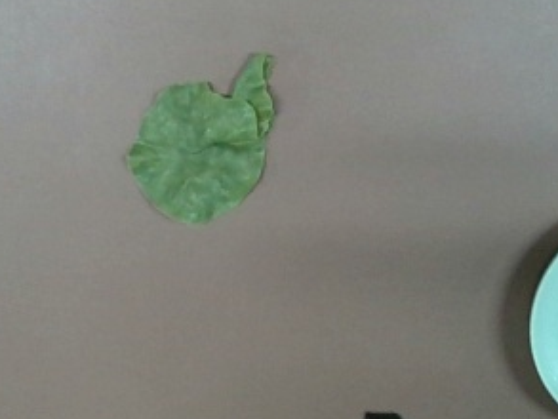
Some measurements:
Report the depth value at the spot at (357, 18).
From where the picture was taken, the spot at (357, 18) is about 590 millimetres away.
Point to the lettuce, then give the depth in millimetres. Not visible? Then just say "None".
(200, 147), 596 millimetres
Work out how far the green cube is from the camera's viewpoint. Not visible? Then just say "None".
None
